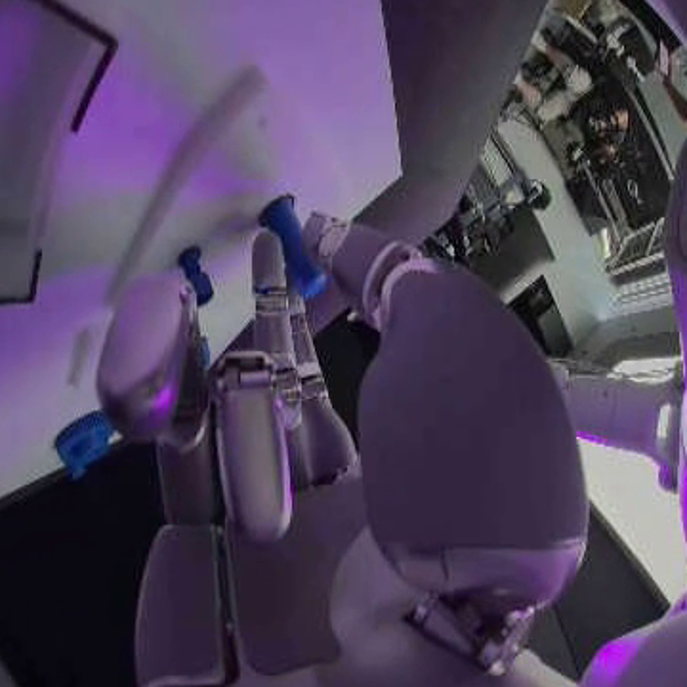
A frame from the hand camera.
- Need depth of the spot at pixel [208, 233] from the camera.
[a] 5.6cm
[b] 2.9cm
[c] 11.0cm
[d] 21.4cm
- c
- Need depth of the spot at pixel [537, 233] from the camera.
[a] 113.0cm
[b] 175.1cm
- a
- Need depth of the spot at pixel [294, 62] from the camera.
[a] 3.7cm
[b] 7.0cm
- b
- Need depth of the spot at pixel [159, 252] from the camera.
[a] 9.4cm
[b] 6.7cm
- a
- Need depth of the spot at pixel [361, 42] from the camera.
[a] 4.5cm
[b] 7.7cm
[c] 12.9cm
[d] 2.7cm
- b
